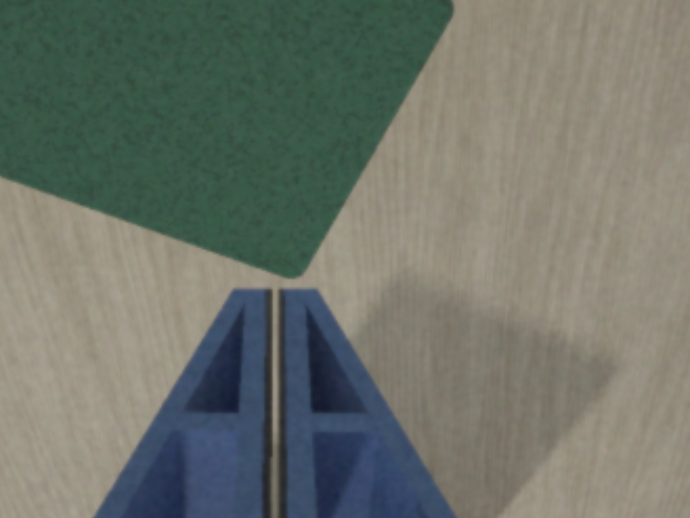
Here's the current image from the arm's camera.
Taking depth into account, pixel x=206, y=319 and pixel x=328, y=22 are 9.4cm apart.
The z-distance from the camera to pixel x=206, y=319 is 19.3cm.
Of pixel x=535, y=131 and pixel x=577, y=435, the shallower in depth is pixel x=535, y=131.
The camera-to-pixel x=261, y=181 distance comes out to 13.4cm.
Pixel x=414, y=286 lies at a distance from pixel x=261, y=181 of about 6.7cm.
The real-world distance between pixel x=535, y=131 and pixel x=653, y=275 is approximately 4.9cm.
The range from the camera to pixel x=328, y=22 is 11.9cm.
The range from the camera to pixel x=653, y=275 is 19.3cm.
